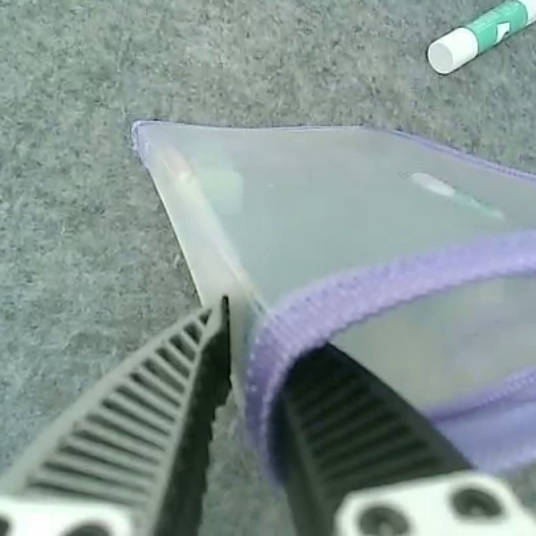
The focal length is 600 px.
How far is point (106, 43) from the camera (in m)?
0.299
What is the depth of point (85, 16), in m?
0.298
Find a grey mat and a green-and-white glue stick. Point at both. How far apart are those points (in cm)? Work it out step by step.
Grey mat: at (17, 97), depth ≈ 27.9 cm
Green-and-white glue stick: at (486, 32), depth ≈ 36.8 cm
Offset across the image ≈ 25.4 cm
Depth offset = 36.8 - 27.9 = 8.9 cm
Total distance = √(offset across the image² + depth offset²) = √(25.4² + 8.9²) = 26.9 cm
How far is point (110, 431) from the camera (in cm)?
9.3
